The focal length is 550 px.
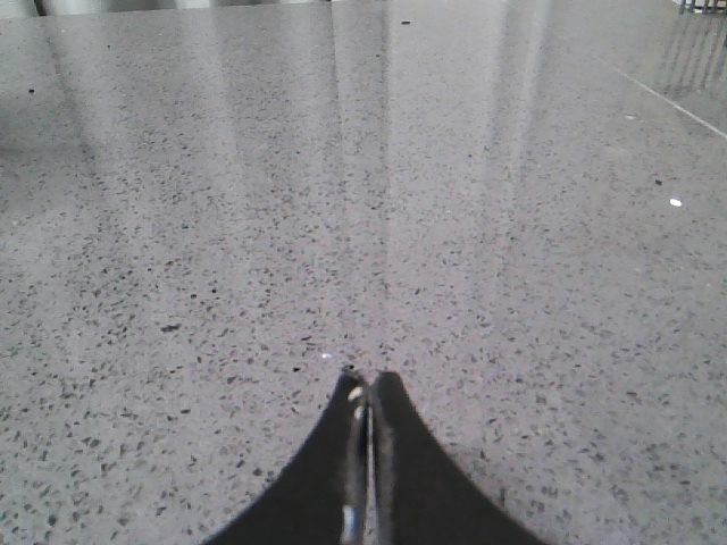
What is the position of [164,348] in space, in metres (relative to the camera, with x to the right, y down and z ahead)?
(-0.069, 0.029, 0.188)

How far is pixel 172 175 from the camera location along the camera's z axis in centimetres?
28.9

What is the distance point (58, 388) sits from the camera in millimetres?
174

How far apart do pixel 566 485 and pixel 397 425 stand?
80 millimetres

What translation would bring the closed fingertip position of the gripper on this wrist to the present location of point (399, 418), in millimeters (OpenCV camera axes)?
(5, -6, -25)

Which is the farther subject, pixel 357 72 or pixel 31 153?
pixel 357 72

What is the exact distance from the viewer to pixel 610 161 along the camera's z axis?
0.296m

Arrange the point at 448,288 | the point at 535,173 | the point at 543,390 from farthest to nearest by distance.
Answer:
the point at 535,173
the point at 448,288
the point at 543,390

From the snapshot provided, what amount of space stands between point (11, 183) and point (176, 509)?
0.216 meters

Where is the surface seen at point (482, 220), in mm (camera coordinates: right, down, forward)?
(52, -18, 251)

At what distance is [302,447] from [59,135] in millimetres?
315

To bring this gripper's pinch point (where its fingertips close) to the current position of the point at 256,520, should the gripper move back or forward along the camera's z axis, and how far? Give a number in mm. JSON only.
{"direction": "back", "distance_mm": 51}

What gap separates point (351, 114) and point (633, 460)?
0.263 metres

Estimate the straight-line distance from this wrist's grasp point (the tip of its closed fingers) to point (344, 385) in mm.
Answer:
13

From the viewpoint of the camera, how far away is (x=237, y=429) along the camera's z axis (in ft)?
0.529

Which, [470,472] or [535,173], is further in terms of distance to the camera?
[535,173]

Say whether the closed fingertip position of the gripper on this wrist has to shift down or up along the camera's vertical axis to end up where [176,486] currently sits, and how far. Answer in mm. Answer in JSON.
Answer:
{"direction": "down", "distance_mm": 27}

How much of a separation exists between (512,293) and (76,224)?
191 millimetres

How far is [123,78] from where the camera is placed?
410 millimetres

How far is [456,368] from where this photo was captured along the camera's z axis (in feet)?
0.590

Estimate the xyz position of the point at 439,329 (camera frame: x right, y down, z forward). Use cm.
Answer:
(2.5, 2.4, 19.4)

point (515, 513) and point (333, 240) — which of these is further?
point (333, 240)

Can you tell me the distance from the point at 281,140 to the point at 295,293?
14.2 cm

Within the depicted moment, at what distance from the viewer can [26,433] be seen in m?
0.161

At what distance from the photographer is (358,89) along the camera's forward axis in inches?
15.38

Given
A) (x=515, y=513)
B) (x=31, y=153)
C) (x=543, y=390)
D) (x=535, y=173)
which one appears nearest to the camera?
(x=515, y=513)

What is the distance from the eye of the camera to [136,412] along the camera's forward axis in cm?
16.6
